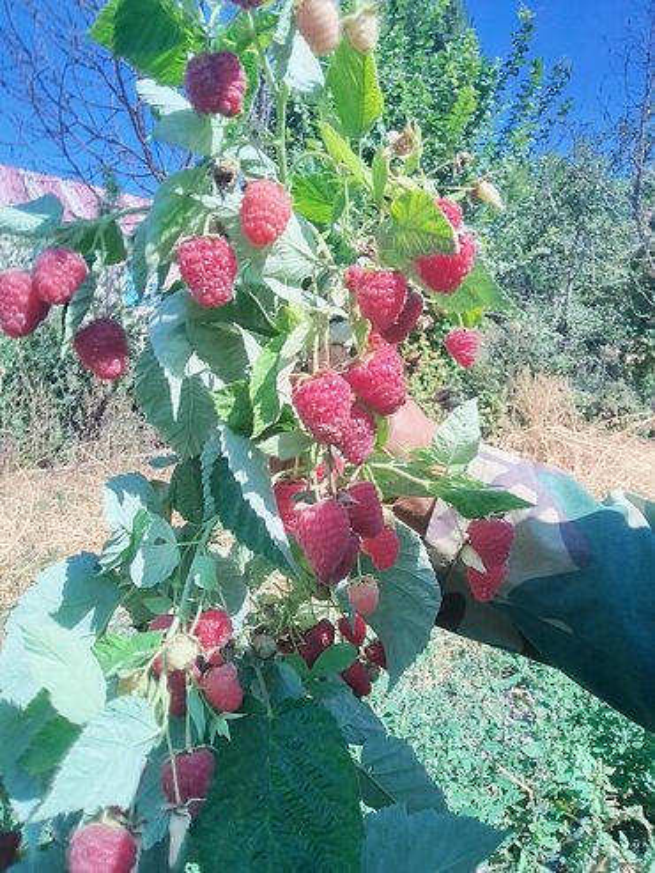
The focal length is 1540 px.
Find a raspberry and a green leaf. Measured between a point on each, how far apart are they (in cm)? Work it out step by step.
Raspberry: at (324, 535), depth ~ 48.5 cm
Green leaf: at (406, 602), depth ~ 58.1 cm
Gap across the image ~ 4.4 cm
Depth gap = 58.1 - 48.5 = 9.6 cm
Straight-line distance = sqrt(gap across the image**2 + depth gap**2) = sqrt(4.4**2 + 9.6**2) = 10.6 cm
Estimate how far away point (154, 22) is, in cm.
50.4
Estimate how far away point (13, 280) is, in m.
0.505
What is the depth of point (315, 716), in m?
0.506
